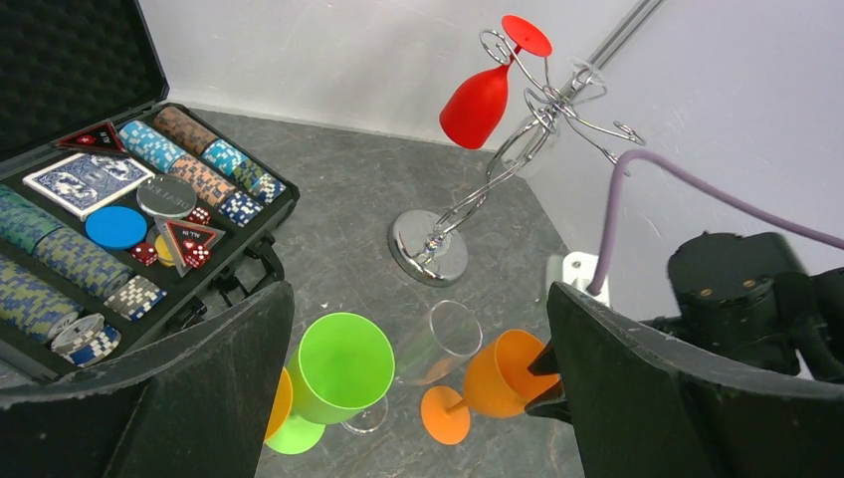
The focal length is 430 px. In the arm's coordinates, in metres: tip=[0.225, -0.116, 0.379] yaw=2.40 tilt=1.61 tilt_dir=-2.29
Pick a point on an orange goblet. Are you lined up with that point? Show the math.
Orange goblet: at (502, 385)
Spot straight below the gripper: below the image
Offset right in the image: about 0.204 m
Offset up in the image: about 0.092 m
Image right, in the arm's axes = (cos(yaw), sin(yaw)) = (cos(2.40), sin(2.40)) = (-0.737, 0.675)
Image up, in the arm's axes = (-sin(yaw), cos(yaw)) = (-0.675, -0.737)
Move = offset right * image right + offset up * image up = 0.204 * (-0.737, 0.675) + 0.092 * (-0.675, -0.737) = (-0.212, 0.070) m
Goal = tip + move = (0.225, -0.116) + (-0.212, 0.070) = (0.013, -0.046) m
Distance to move = sqrt((-0.212)^2 + 0.070^2) = 0.223 m
Lined up (within 0.02 m)? 0.223 >= 0.02, so no
